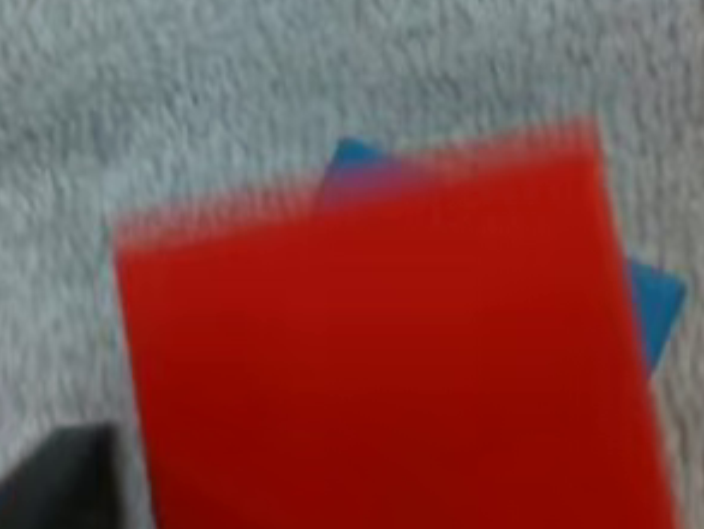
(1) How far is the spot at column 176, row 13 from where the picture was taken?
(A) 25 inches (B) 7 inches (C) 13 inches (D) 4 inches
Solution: (B)
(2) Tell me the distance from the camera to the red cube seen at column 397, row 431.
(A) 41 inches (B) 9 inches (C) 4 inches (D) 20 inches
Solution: (C)
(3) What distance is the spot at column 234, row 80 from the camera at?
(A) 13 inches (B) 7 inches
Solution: (B)
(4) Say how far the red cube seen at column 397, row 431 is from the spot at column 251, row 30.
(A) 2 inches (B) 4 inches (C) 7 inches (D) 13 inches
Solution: (B)
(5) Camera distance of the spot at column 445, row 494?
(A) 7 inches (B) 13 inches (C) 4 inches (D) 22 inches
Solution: (C)
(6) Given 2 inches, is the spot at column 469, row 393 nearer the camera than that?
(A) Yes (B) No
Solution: (B)
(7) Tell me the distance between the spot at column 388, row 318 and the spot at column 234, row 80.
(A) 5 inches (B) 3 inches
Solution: (B)
